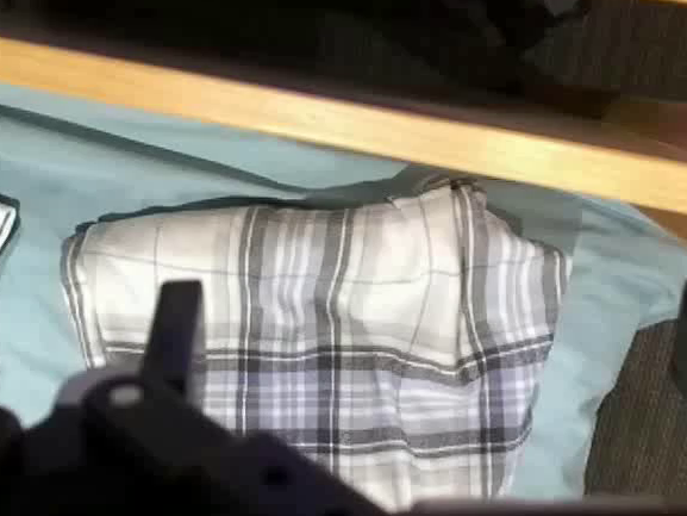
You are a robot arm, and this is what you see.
depth of the spot at [247, 205]
Use inches. Roughly is fine. Just the number.
19

What's the depth of the spot at [444, 126] in this frame (inches)? Roughly is fine. Just the number.
13

What's the camera's distance to the spot at [331, 7] (inches)? Roughly is fine. Just the number.
42

